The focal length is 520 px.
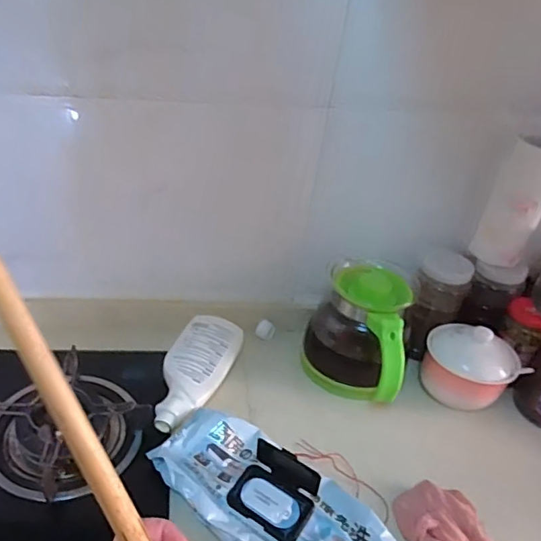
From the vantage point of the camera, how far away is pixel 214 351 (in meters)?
0.781

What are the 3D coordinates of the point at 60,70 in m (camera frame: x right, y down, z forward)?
(-0.268, -0.248, 0.672)

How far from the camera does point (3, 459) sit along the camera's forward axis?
61.8 cm

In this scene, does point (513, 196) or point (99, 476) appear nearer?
point (99, 476)

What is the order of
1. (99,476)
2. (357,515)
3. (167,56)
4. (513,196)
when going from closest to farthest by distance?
(99,476) → (357,515) → (167,56) → (513,196)

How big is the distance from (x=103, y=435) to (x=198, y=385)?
0.488 ft

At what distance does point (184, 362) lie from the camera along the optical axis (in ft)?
2.466

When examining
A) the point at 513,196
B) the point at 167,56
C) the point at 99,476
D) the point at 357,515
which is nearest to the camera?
the point at 99,476

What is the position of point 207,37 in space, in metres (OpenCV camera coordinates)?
(-0.087, -0.299, 0.727)

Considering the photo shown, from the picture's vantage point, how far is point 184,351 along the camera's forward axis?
0.775 metres

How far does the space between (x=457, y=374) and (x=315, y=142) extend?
1.298 feet

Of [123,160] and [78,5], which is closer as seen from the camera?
[78,5]

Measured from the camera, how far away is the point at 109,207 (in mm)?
778

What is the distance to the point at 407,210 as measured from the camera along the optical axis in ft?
2.844

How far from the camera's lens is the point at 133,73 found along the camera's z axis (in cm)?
71.4

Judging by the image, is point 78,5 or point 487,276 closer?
point 78,5

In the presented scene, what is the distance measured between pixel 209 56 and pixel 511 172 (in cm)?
44.6

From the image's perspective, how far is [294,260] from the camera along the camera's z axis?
0.872m

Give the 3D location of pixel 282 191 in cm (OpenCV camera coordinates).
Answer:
(1.4, -11.3, 81.7)

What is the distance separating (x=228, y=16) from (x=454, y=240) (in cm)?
46.4

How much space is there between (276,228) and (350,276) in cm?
14.0

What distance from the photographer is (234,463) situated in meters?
0.645

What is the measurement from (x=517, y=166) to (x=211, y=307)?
483 mm
